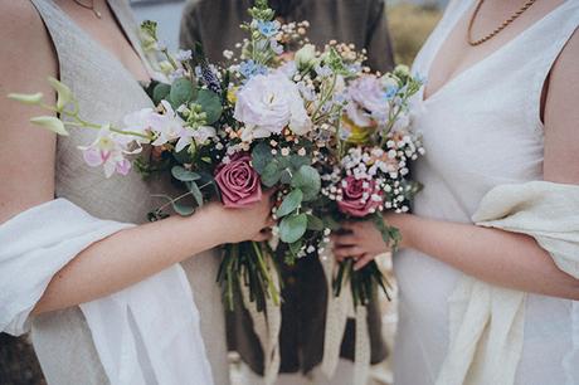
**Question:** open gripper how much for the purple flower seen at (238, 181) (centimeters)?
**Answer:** 5.9

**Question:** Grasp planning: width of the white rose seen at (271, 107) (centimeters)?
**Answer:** 7.6

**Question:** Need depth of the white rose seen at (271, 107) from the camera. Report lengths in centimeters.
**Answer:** 75.9

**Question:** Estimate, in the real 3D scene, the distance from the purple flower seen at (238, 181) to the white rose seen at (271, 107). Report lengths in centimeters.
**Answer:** 9.9

